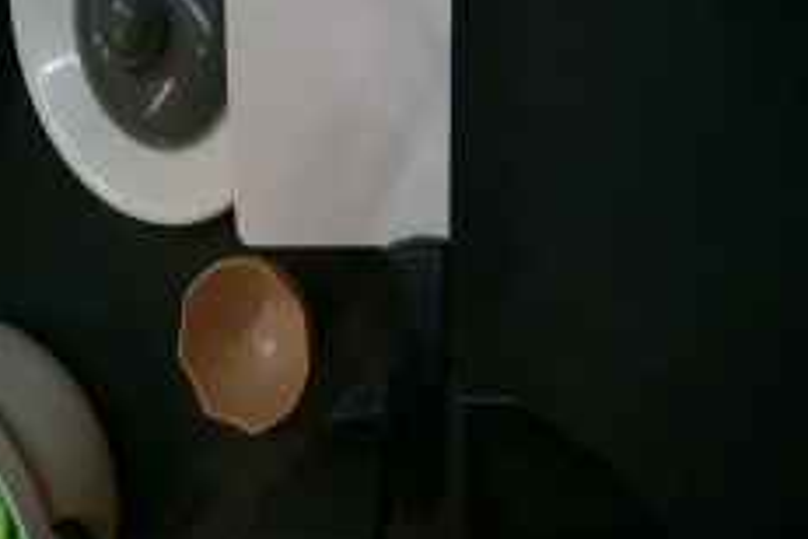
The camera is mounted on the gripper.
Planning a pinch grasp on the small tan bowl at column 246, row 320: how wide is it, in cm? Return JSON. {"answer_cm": 4.3}
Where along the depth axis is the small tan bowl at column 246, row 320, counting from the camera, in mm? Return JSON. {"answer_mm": 192}
